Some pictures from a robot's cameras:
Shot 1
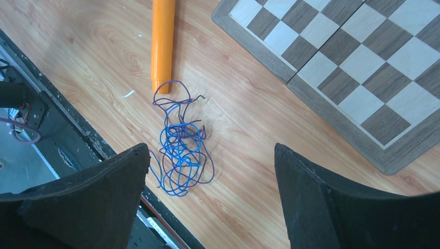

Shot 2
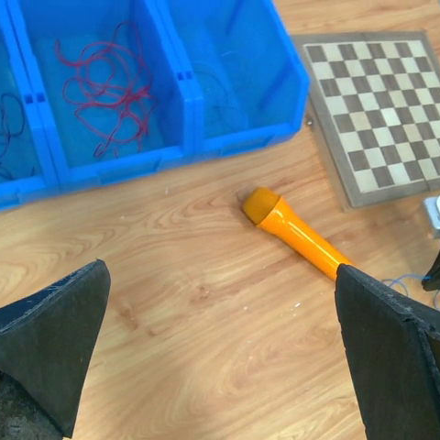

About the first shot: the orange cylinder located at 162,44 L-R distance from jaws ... 8 cm to the left.
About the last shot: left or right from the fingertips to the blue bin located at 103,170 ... Left.
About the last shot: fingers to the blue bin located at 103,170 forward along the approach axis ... 23 cm.
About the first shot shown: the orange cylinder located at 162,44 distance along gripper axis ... 23 cm.
